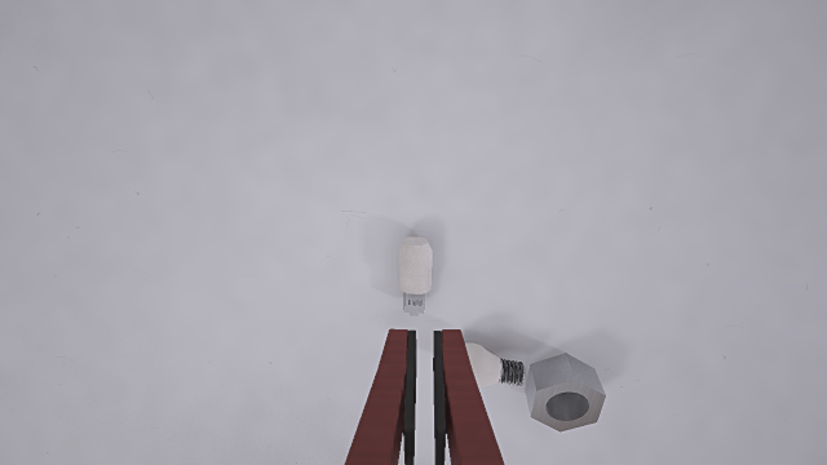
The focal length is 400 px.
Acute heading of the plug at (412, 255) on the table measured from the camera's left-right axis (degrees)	89
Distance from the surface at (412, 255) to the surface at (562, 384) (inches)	4.5
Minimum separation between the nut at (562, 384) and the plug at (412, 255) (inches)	3.0
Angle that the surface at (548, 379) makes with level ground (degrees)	89
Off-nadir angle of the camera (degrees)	28
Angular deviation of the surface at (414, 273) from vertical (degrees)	90
